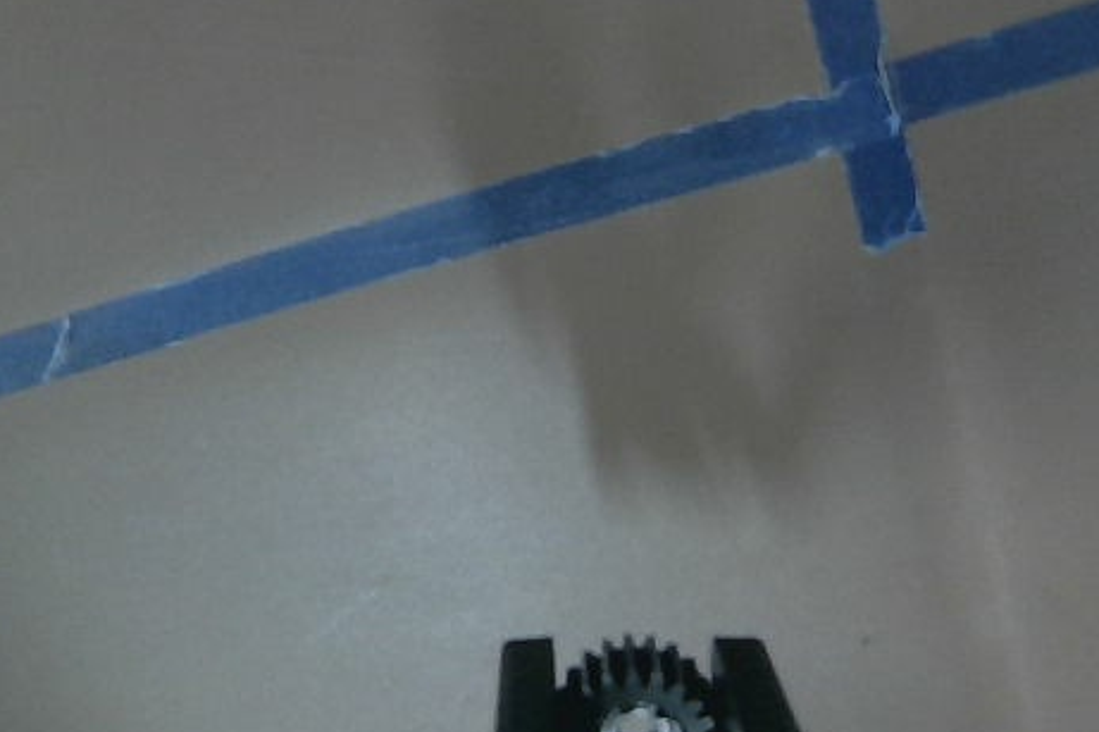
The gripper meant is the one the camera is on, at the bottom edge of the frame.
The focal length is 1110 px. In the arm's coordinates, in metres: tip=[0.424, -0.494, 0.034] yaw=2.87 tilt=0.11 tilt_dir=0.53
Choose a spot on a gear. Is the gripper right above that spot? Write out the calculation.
Gear: pixel (637, 728)
Where the gripper would land: (632, 709)
Offset right in the picture ≈ 0.001 m
Offset up in the picture ≈ -0.002 m
Picture right, in the arm's axes = (cos(yaw), sin(yaw)) = (cos(2.87), sin(2.87)) = (-0.963, 0.268)
Picture up, in the arm's axes = (-sin(yaw), cos(yaw)) = (-0.268, -0.963)
Move = offset right · picture right + offset up · picture up = 0.001 · (-0.963, 0.268) + (-0.002) · (-0.268, -0.963) = (0.000, 0.002) m
Target = tip + move = (0.424, -0.494) + (0.000, 0.002) = (0.424, -0.492) m
Distance to move = √(0.000² + 0.002²) = 0.002 m
Lined up (within 0.02 m)? 0.002 < 0.02, so yes
